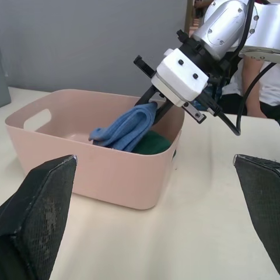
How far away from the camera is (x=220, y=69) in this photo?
0.883ft

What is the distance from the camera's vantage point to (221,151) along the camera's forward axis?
436 millimetres

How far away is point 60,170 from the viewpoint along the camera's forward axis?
0.080m

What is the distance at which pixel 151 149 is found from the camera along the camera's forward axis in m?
0.329

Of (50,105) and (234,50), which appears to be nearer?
(234,50)

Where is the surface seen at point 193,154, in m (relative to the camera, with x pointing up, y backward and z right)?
(-0.027, -0.427, 0.101)

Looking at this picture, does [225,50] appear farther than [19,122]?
No

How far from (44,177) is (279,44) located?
0.291 m

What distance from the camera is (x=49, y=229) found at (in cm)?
6.9

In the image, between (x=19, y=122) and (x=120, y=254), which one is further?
(x=19, y=122)

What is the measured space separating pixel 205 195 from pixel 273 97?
1.000 metres

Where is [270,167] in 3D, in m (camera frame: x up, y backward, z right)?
(-0.009, -0.077, 0.044)

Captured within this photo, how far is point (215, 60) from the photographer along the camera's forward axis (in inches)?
10.31

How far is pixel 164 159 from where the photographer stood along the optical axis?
25.1 centimetres

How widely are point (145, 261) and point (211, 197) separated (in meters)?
0.139

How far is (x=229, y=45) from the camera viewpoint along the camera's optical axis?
10.21 inches

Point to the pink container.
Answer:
(124, 175)

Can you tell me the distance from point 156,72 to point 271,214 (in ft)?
0.646
